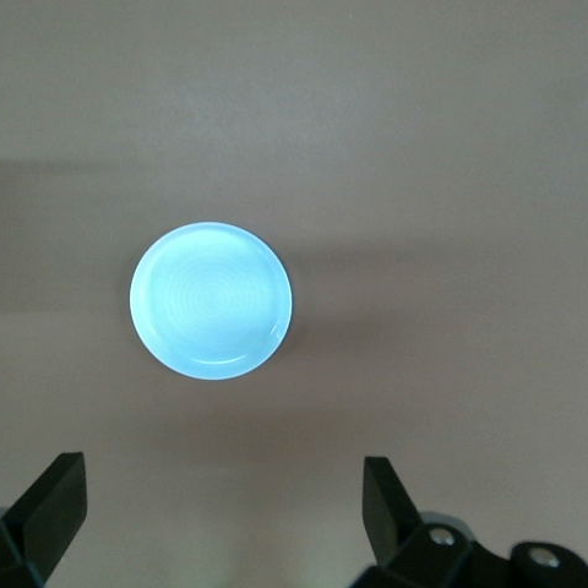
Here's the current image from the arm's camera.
The forward distance from the fingertips along the tool axis to the plate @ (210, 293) is 0.397 m.
Aligning the TCP with the plate requires a shift to the left.
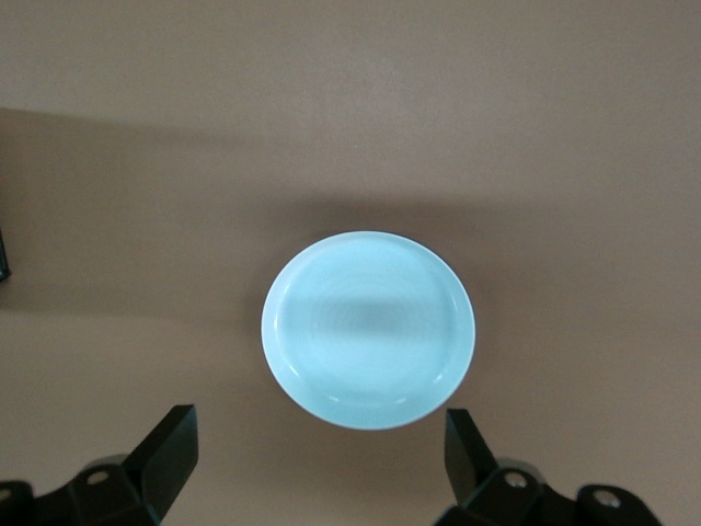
The forward distance from the fingertips along the tool axis to the plate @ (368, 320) is 0.217 m.
Aligning the TCP with the plate requires a shift to the right.
